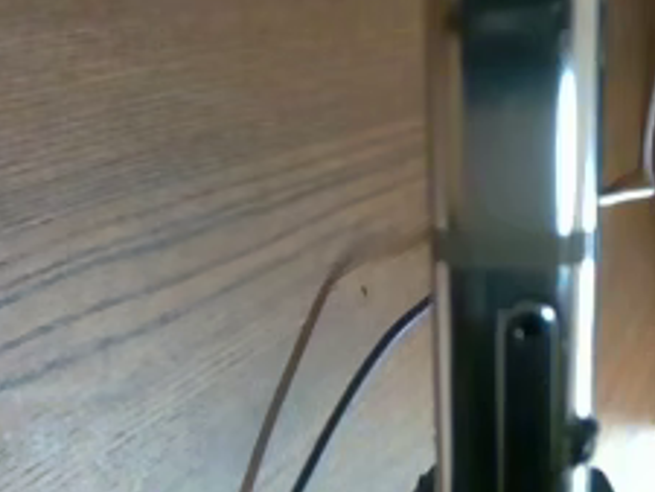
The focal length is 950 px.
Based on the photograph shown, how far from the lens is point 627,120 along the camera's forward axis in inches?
29.57

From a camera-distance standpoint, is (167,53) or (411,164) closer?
(167,53)

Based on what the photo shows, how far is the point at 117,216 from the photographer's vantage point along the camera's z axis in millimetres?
268

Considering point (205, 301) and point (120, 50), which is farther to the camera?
point (205, 301)

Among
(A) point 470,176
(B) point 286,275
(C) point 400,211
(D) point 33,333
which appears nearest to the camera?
(A) point 470,176

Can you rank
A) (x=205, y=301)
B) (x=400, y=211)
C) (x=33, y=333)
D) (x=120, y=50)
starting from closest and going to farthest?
(x=33, y=333) → (x=120, y=50) → (x=205, y=301) → (x=400, y=211)

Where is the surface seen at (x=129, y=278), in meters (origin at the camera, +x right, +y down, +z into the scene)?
(-0.051, 0.008, 0.272)

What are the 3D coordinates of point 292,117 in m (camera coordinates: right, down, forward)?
(-0.011, -0.045, 0.336)

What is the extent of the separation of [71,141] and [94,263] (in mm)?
32

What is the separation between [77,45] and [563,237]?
0.213 meters

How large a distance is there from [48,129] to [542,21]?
20.6 cm

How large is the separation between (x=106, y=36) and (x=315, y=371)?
0.147m

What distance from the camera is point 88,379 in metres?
0.261

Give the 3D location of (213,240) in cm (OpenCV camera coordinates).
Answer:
(-3.3, -0.2, 30.3)

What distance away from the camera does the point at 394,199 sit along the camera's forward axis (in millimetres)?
402

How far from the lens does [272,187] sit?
32.7 cm

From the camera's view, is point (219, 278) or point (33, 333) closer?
point (33, 333)

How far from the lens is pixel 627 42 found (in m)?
0.747

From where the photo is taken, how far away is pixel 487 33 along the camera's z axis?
5.9 centimetres

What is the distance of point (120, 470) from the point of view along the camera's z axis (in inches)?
10.76

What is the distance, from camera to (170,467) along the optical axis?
0.947ft

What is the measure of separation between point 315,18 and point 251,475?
0.159 m
